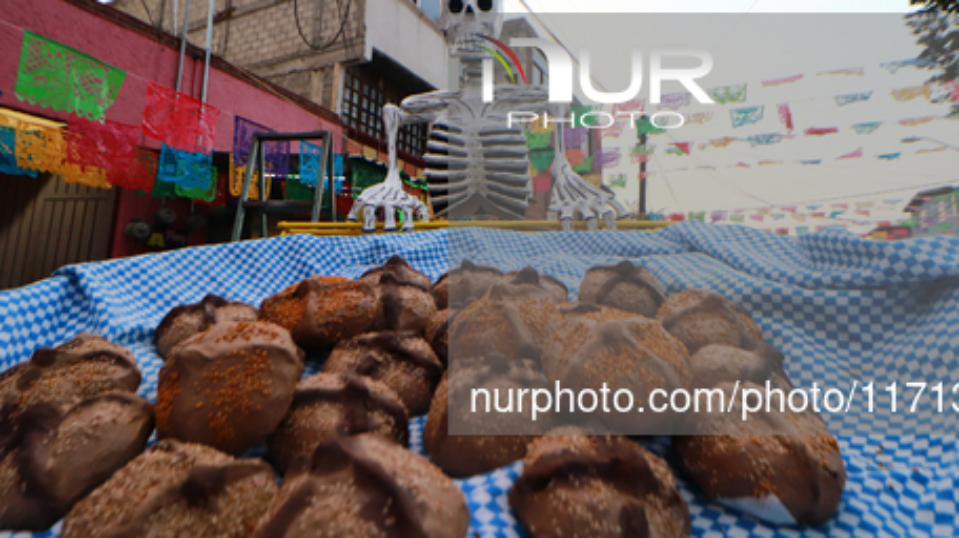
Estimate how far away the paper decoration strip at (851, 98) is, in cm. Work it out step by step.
Edges: (834, 97), (872, 93)
Actual size ≈ 40.3 cm
Size in the image = √((872 − 834)² + (97 − 93)²) = 38 px
Focal length ≈ 530 px
Depth = focal length × actual size ÷ size in the image = 530 × 40.3 ÷ 38 = 562.1 cm
